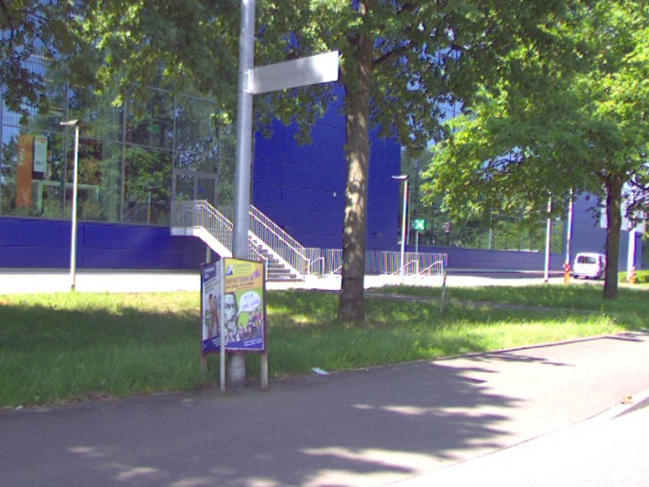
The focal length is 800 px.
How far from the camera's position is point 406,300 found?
23.1 metres

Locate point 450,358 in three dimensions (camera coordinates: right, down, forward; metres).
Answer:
(1.57, 1.46, 10.99)

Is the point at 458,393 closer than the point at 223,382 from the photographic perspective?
No

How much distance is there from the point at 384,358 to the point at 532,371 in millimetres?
1732

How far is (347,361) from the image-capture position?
9872mm

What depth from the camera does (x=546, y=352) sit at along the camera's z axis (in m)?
12.2

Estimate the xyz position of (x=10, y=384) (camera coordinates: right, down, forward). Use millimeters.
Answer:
(-2665, 1166, 6435)

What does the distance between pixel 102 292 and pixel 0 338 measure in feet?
25.5

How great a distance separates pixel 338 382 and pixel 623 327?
33.2 ft

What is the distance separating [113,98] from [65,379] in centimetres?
1079

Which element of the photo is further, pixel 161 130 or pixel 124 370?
pixel 161 130

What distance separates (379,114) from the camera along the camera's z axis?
18.2m

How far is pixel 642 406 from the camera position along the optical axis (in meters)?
9.18

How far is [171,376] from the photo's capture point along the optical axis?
779 centimetres

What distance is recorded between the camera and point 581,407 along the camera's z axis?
8.64 metres

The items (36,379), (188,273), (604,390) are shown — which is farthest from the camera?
(188,273)

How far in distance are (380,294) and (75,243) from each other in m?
11.1

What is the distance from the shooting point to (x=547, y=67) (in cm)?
1787

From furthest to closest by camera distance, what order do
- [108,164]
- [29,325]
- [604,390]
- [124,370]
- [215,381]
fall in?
[108,164] > [29,325] > [604,390] > [215,381] > [124,370]

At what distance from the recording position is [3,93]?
13.0 m

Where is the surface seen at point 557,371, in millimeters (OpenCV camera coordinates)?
(2751, 1507, 10517)

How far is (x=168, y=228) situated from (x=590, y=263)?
37.4 meters

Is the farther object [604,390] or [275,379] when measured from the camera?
[604,390]
